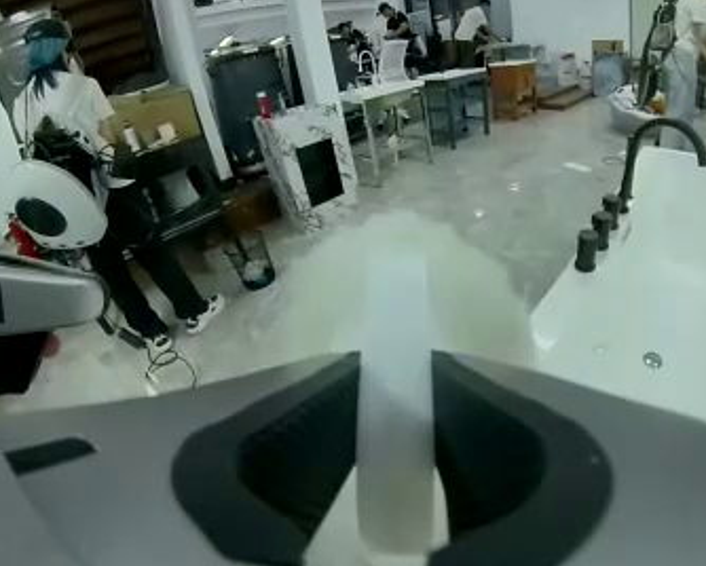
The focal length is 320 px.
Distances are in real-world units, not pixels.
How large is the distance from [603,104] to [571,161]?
8.811ft

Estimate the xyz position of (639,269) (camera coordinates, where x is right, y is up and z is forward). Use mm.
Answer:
(1149, -8, 1018)

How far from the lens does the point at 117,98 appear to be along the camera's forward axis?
6.438ft

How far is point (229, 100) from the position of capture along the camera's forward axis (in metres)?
2.19

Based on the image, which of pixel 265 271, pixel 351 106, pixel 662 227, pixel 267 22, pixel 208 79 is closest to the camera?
pixel 662 227

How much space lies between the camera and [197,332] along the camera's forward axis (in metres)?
1.65

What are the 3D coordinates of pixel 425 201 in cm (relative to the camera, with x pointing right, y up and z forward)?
(52.2, 57.4, 220.3)

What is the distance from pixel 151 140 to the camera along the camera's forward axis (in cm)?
178.2

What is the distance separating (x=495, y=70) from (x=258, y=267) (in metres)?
3.76

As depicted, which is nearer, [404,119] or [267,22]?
[404,119]

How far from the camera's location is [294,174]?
196.9 centimetres

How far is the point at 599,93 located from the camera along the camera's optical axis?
11.882 ft

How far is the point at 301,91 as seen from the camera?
2578mm

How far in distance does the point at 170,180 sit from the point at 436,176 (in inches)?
84.99

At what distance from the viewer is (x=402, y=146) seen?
8.991ft

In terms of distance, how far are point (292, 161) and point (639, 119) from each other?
3.31 meters

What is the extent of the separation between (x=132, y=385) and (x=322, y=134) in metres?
1.78

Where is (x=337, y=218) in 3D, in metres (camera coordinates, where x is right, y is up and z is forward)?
(-0.120, 0.460, 2.296)

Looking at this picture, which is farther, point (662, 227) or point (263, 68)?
point (263, 68)

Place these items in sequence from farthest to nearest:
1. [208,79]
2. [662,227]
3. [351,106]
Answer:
[351,106]
[208,79]
[662,227]

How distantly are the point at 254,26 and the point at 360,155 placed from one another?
6962 mm

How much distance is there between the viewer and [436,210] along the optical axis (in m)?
2.08
